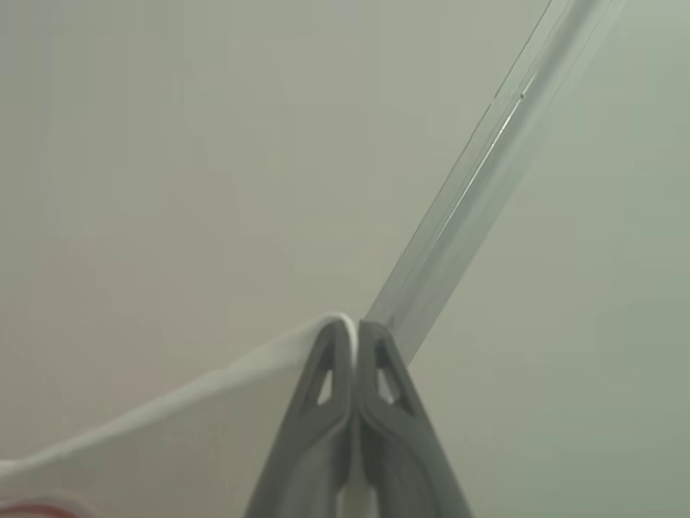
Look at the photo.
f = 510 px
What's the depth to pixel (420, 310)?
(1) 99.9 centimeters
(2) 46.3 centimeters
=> 2
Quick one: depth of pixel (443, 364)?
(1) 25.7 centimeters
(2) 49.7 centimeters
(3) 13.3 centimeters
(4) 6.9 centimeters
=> 2
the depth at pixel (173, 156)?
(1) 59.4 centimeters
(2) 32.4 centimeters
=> 2
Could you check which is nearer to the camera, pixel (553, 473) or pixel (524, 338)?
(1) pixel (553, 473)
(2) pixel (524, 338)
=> 2
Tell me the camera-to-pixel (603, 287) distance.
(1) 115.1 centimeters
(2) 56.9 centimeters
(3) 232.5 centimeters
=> 2
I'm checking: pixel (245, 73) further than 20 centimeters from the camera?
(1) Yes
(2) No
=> 1
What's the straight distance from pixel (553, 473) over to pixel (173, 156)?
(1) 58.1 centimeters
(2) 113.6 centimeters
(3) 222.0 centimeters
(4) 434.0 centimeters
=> 1
